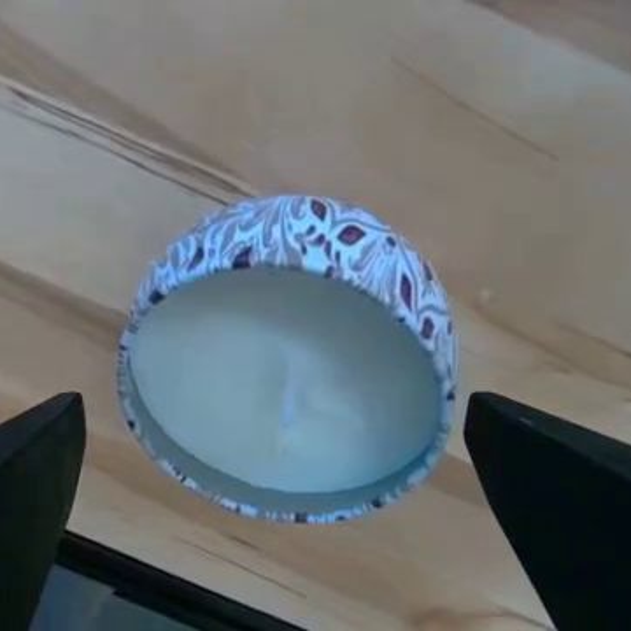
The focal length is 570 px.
grip width for the patterned tealight located at 286,404:
0.058 m
